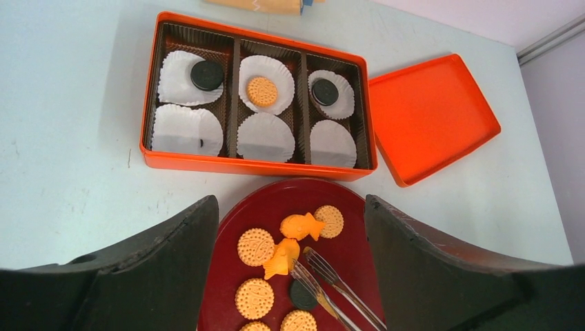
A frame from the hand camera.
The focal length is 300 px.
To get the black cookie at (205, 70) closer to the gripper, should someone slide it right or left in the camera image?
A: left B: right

B

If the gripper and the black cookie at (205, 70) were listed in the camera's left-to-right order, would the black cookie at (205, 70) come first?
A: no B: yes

B

